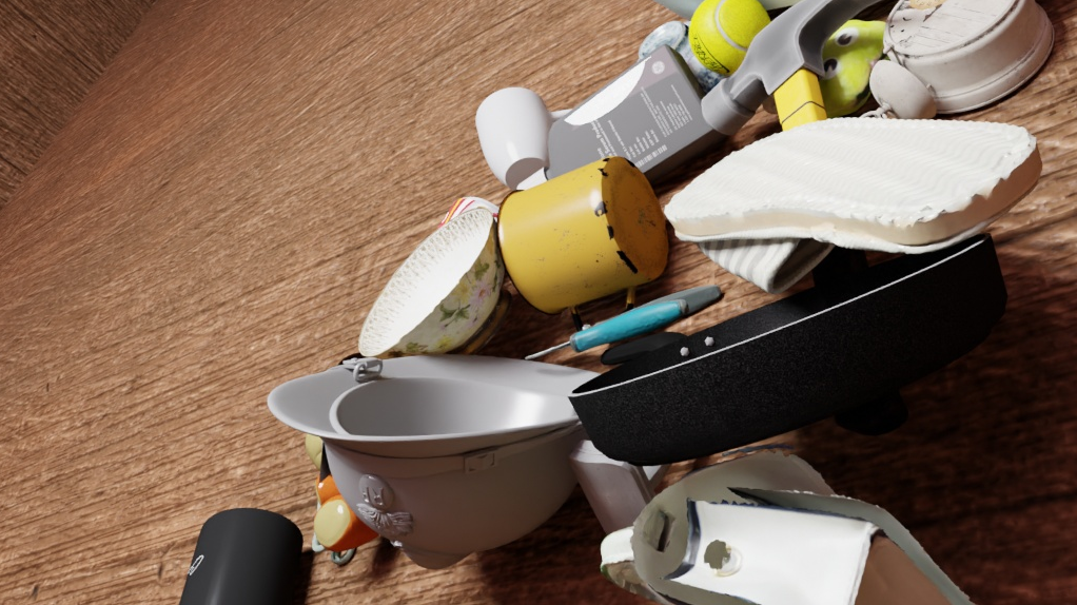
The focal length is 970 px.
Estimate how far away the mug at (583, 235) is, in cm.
72.4
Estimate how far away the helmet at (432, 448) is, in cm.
59.9
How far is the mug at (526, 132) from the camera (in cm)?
91.3
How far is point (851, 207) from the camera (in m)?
0.491
